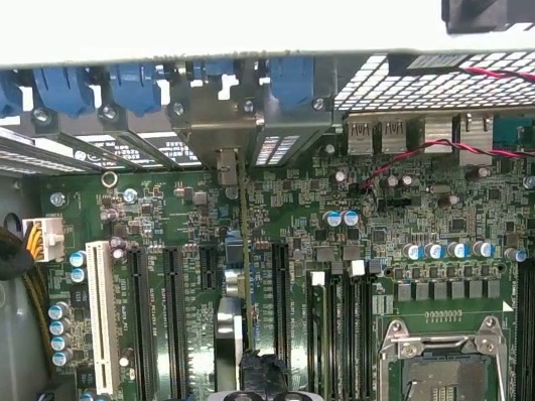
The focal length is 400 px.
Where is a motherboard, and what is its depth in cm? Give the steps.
Location: (381, 288)
Opposite edges: (49, 281), (519, 303)
Size in pixels = √((519 - 49)² + (303 - 281)²) = 471 px
Physical size ≈ 27.6 cm
Depth = focal length × physical size / size in pixels = 400 × 27.6 / 471 = 23.4 cm
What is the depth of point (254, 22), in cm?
7.4
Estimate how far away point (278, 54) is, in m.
0.076
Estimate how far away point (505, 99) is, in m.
0.177
